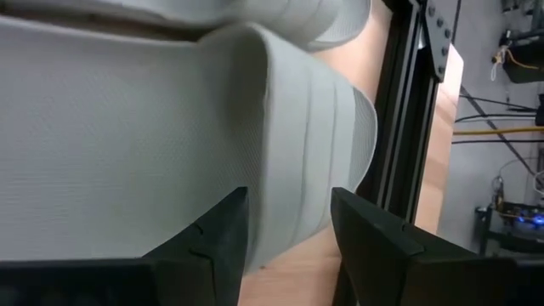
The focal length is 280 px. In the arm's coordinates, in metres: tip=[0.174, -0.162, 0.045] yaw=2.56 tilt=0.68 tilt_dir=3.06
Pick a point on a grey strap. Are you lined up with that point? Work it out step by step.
Grey strap: at (306, 162)
Where the gripper would land if lowered straight down: (282, 194)
Error right in the picture ≈ 0.013 m
Error up in the picture ≈ 0.012 m
Picture right, in the arm's axes = (cos(yaw), sin(yaw)) = (cos(2.56), sin(2.56)) = (-0.836, 0.549)
Picture up, in the arm's axes = (-sin(yaw), cos(yaw)) = (-0.549, -0.836)
Move = error right × picture right + error up × picture up = 0.013 × (-0.836, 0.549) + 0.012 × (-0.549, -0.836) = (-0.017, -0.003) m
Goal = tip + move = (0.174, -0.162) + (-0.017, -0.003) = (0.157, -0.165) m
Length of the move = √((-0.017)² + (-0.003)²) = 0.017 m
Lined up (within 0.02 m)? 0.017 < 0.02, so yes
